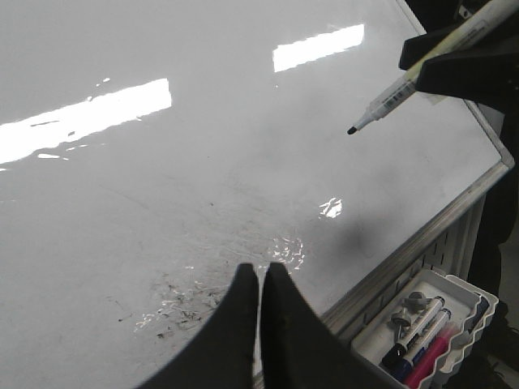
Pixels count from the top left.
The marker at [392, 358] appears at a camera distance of 47.8 centimetres.
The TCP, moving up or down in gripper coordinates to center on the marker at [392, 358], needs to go 29.6 centimetres down.
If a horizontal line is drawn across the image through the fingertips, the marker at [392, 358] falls below it.
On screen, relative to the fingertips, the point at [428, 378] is lower.
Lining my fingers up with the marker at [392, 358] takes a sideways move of 16.1 centimetres to the right.
